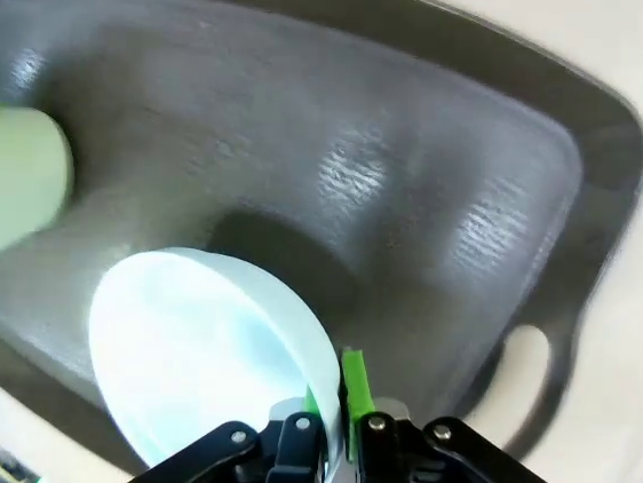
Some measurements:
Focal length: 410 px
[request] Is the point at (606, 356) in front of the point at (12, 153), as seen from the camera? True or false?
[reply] false
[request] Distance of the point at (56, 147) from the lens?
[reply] 17.1 cm
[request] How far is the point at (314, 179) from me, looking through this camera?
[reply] 16.7 cm
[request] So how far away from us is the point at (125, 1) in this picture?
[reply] 15.8 cm
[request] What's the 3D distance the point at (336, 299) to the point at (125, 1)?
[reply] 17.3 cm
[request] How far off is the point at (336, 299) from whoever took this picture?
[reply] 18.2 cm
